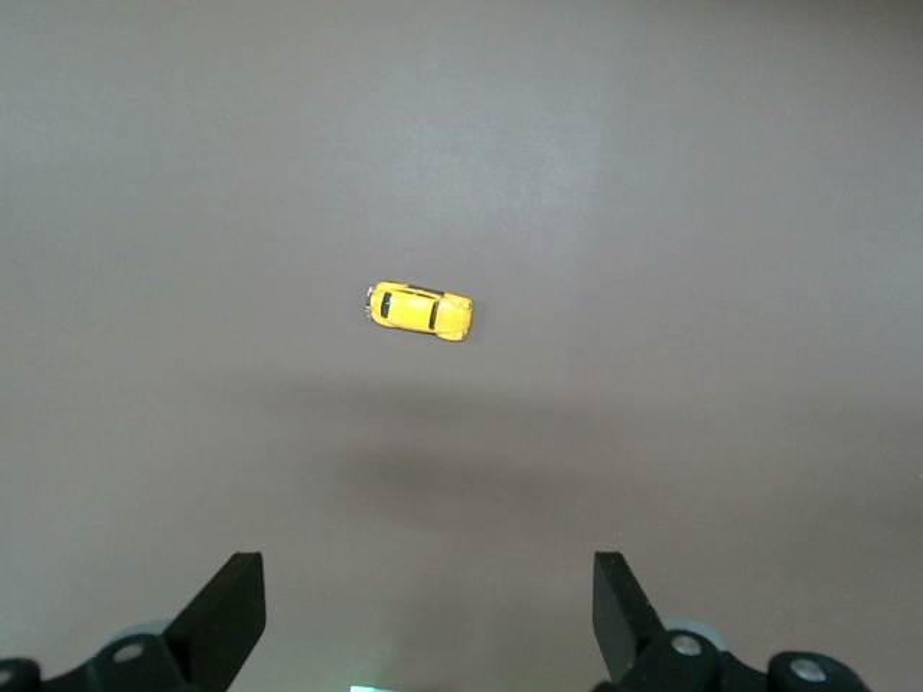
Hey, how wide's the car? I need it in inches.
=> 1.8 in.
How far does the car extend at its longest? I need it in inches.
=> 4.3 in.
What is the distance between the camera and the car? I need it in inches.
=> 22.1 in.
